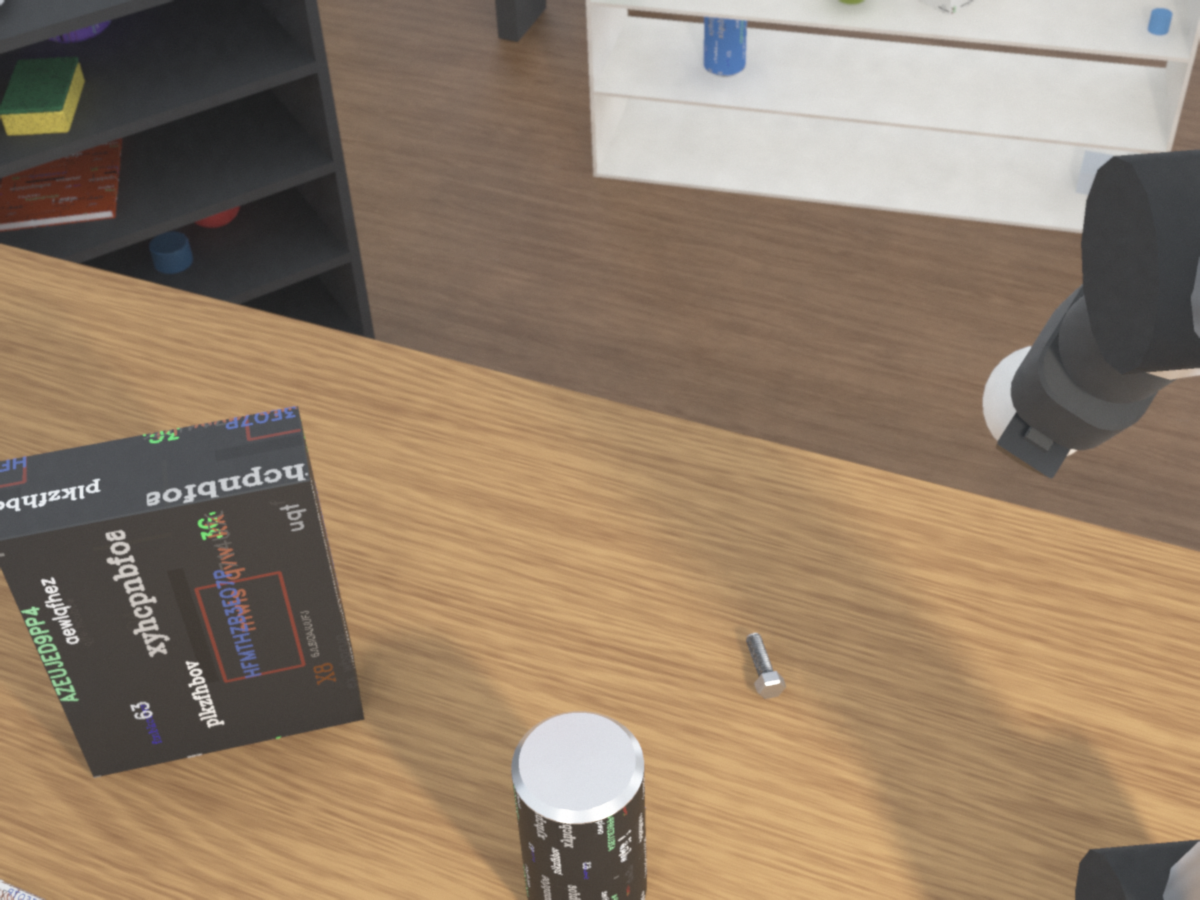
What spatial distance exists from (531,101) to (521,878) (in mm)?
2073

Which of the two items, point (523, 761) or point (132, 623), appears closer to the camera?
point (523, 761)

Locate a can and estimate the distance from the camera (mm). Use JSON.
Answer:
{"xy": [581, 809], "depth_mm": 786}

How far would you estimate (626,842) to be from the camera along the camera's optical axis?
816 mm

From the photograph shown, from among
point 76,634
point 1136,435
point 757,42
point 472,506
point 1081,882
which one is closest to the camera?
point 1081,882

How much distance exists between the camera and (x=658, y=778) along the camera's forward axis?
941 millimetres

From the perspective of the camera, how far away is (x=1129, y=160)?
66.6 cm

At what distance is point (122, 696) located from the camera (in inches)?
35.84

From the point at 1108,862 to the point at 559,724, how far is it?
26.9cm

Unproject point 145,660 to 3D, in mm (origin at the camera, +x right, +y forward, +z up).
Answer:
(-250, 894, -116)

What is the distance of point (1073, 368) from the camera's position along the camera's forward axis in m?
0.807

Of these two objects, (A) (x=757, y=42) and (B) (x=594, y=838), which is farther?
(A) (x=757, y=42)

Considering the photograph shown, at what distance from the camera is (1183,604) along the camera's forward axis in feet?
3.344

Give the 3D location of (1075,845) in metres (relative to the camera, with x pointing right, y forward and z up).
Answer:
(0.263, 0.901, -0.219)

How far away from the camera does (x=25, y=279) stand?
4.237 feet

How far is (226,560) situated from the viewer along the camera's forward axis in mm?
856

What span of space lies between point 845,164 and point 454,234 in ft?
2.098

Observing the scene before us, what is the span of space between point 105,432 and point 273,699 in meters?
0.316
